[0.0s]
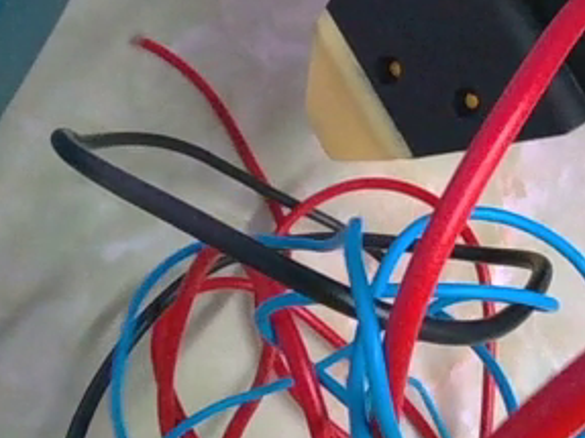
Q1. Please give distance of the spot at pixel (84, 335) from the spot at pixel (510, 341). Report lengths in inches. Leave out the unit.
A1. 4.6

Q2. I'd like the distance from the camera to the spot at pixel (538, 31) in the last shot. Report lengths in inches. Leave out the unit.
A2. 5.7

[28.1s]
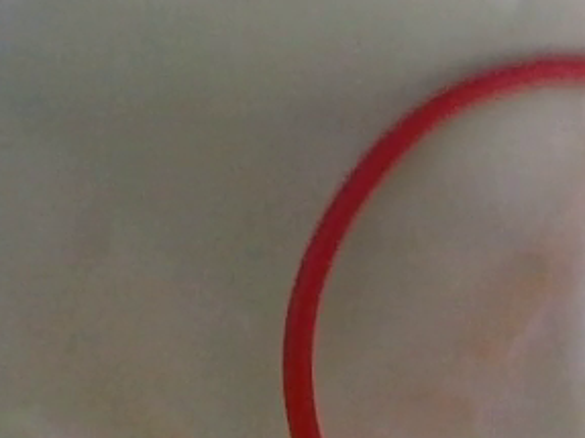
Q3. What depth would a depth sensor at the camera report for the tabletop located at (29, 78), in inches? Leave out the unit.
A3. 3.5

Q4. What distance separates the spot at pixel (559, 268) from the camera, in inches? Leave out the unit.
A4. 3.7

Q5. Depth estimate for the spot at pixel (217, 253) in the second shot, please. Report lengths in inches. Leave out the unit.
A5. 3.6

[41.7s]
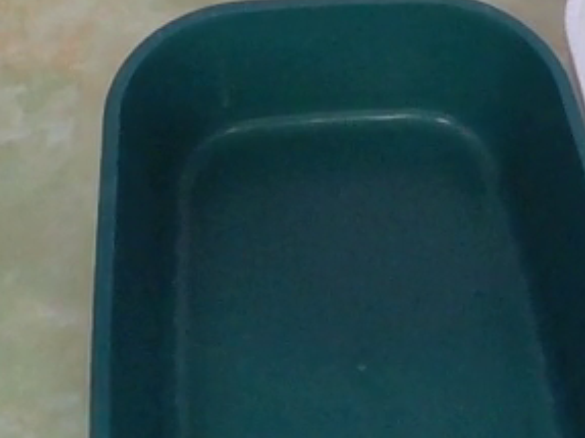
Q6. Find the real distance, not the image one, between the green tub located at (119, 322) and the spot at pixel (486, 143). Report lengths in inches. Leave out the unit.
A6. 6.7

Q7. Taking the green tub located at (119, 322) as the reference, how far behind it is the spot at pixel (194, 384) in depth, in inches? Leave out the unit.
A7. 1.8

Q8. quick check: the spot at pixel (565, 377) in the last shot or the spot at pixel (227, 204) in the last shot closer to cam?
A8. spot at pixel (565, 377) in the last shot

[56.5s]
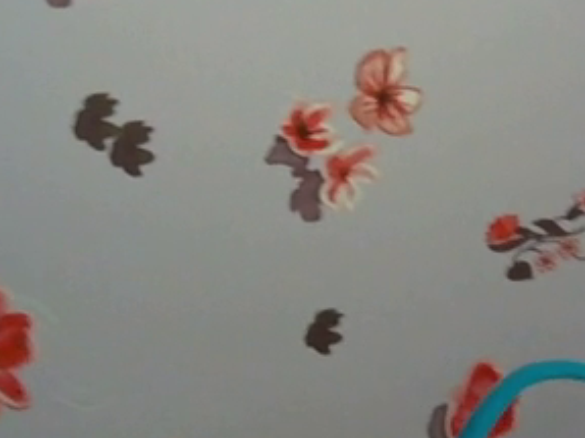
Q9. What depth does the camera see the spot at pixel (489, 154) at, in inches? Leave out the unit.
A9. 25.2

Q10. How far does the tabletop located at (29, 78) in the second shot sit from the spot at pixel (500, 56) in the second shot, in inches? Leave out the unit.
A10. 2.0

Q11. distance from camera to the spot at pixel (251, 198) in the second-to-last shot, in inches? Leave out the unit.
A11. 13.0

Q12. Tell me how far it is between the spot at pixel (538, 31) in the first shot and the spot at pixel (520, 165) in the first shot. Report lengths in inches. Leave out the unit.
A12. 4.4

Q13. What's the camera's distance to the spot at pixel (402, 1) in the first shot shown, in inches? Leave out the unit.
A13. 6.1

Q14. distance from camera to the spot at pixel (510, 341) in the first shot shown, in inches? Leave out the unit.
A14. 8.9

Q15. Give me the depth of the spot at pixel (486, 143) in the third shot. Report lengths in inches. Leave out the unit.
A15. 13.1

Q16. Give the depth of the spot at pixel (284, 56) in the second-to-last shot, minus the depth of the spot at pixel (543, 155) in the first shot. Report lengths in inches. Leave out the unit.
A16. 2.4

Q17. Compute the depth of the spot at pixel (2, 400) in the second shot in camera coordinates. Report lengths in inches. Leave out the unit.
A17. 3.7

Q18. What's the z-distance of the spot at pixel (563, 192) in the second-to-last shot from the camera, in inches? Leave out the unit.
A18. 11.0

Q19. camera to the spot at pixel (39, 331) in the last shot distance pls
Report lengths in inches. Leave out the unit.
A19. 25.1

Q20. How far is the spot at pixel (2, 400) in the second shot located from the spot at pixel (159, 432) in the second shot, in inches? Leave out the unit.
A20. 0.7

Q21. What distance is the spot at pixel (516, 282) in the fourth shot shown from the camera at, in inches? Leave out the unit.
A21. 26.8

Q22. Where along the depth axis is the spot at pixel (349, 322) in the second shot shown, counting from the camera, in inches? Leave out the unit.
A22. 3.7

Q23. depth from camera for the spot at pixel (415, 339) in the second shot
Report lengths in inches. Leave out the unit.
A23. 3.7

